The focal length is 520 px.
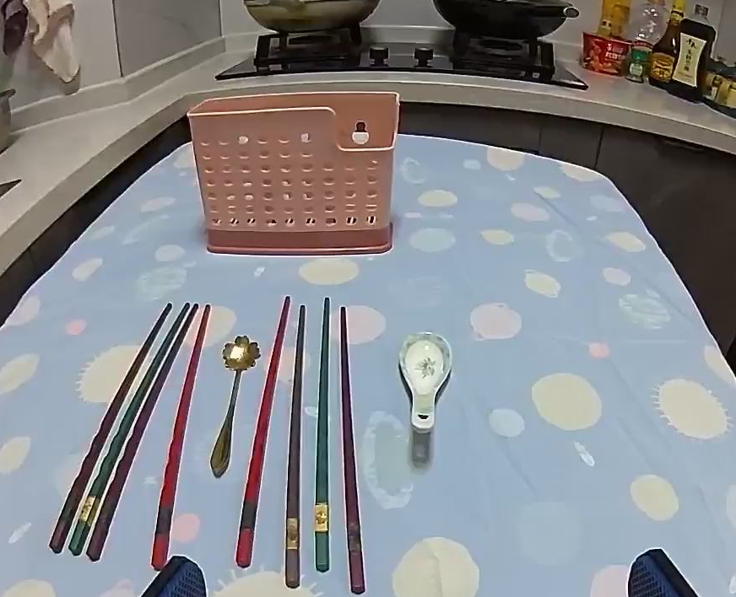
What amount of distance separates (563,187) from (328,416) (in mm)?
484

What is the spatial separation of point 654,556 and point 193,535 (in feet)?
0.822

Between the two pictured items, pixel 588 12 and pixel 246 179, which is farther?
pixel 588 12

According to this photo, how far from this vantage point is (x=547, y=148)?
3.115 ft

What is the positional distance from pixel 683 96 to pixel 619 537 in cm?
124.6

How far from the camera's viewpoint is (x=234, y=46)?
1406 millimetres

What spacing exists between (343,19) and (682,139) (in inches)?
29.71

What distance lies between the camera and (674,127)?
33.93 inches

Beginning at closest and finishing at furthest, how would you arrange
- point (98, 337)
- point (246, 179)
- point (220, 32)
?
point (98, 337) < point (246, 179) < point (220, 32)

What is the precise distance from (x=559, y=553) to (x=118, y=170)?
775 millimetres

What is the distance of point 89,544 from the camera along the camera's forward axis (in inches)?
10.03

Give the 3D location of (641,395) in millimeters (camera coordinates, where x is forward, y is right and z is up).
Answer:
(346, 203, -66)

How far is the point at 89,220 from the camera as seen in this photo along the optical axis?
666 mm

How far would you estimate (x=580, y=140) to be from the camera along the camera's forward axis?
0.929 m

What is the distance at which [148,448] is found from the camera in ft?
1.036

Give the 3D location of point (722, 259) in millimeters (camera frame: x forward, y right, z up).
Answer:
(1014, 807, 135)

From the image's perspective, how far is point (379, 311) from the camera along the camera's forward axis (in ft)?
1.397

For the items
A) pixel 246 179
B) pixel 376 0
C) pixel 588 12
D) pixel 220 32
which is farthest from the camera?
pixel 220 32

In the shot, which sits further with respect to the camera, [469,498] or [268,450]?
[268,450]

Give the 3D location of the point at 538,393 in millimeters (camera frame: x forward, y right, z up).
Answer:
(349, 119, -64)

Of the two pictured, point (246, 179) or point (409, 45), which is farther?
point (409, 45)

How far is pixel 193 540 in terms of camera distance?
26.0cm

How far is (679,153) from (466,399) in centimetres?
87.3
